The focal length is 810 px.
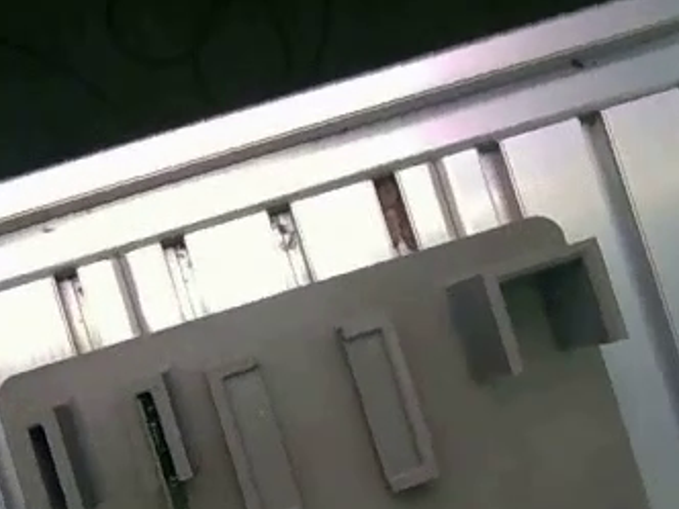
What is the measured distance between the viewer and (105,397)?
268 mm

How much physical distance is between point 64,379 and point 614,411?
0.19 metres

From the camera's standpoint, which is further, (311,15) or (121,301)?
(311,15)

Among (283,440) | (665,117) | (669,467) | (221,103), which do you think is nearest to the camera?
(283,440)

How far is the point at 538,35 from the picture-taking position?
31.9 centimetres

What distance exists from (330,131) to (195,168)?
53 mm

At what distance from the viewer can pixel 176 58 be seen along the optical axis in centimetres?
114.8

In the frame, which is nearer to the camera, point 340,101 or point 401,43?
point 340,101

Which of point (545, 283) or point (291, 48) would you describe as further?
point (291, 48)

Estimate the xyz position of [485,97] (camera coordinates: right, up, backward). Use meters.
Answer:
(0.053, 0.058, -0.319)

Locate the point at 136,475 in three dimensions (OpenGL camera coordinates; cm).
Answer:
(-6.9, -7.5, -26.5)

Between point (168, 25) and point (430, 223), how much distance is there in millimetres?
946

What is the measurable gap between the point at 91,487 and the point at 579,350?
6.97 inches

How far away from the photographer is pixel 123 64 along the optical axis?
3.728ft

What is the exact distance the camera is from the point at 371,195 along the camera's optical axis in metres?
0.30

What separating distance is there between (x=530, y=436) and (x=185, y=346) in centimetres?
12.4

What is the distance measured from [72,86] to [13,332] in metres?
0.92

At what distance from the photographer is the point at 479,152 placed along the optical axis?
0.31 metres

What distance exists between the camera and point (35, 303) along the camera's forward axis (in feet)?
0.91

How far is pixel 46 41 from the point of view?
1.13 m

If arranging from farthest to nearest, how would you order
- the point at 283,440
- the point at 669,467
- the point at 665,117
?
1. the point at 665,117
2. the point at 669,467
3. the point at 283,440

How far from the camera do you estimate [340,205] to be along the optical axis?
0.978ft

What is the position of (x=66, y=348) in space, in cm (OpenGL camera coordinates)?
(-9.6, -3.3, -27.5)
